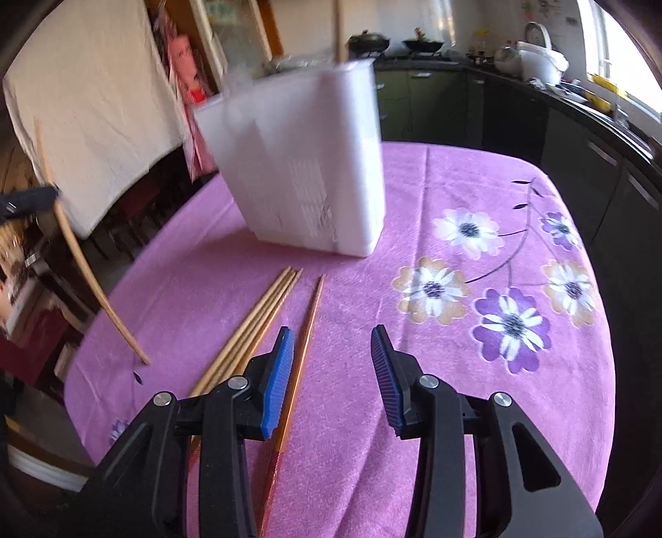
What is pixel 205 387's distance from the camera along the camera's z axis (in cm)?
16.8

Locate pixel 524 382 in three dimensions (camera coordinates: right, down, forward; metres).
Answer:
(0.132, 0.073, 0.122)

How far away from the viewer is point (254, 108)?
13.9 centimetres

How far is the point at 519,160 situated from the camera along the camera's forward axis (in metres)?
0.297

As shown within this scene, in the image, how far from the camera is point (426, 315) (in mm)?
175

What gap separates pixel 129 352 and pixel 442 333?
30.4 centimetres

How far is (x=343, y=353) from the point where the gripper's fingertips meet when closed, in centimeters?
4.7

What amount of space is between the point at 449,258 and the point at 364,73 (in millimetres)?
162

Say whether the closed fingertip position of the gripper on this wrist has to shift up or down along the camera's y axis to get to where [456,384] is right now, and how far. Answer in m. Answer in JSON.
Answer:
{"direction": "down", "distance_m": 0.035}

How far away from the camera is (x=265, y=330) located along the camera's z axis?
0.639ft

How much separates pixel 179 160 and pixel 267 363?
7.350 feet

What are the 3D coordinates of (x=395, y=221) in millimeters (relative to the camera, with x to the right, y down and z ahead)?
(67, -52, 249)

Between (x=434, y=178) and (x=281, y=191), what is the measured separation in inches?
8.11

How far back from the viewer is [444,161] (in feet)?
1.046

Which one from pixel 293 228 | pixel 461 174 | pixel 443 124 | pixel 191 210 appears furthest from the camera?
pixel 443 124

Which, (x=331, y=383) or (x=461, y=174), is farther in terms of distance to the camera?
(x=461, y=174)

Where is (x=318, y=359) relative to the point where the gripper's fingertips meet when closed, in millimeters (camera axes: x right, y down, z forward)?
(-8, 24, 42)

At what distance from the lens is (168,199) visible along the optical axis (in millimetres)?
1640

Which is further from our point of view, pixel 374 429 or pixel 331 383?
pixel 331 383

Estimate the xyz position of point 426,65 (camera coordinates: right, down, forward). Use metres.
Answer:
(0.602, -1.279, 1.088)

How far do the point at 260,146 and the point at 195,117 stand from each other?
0.069 metres

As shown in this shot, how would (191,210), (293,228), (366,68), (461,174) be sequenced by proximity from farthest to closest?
(191,210) → (461,174) → (293,228) → (366,68)

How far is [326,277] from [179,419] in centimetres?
17.0

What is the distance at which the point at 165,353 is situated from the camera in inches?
7.77

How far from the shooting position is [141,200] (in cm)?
133.8

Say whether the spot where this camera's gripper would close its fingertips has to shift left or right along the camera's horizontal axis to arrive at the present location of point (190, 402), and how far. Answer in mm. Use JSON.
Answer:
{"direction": "left", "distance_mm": 48}

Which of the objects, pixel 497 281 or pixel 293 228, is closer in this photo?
pixel 497 281
